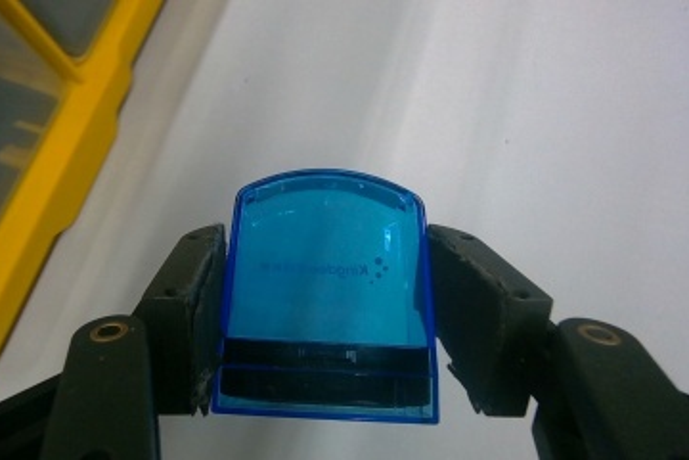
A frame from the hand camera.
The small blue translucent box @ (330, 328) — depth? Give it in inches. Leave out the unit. 3.2
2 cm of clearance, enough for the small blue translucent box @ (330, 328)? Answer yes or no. no
